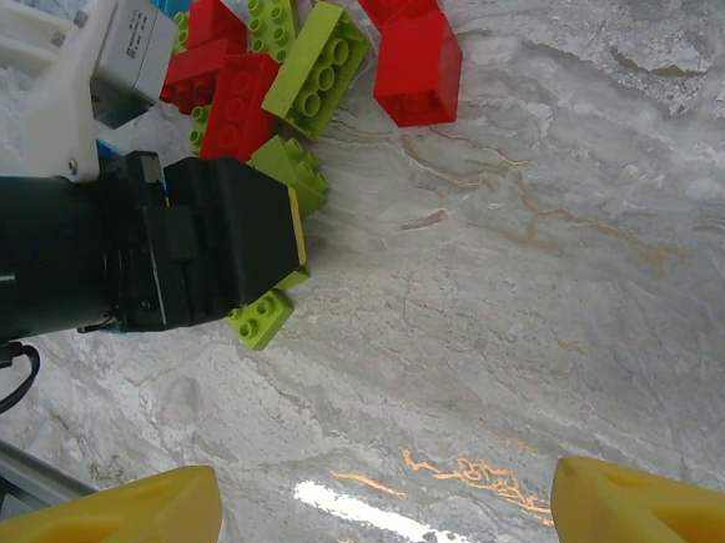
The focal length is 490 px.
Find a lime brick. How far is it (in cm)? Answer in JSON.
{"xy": [316, 75], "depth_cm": 25.8}
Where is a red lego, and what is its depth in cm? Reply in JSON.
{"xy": [241, 125], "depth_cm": 26.9}
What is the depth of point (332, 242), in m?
0.266
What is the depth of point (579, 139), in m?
0.217
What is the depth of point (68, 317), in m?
0.166
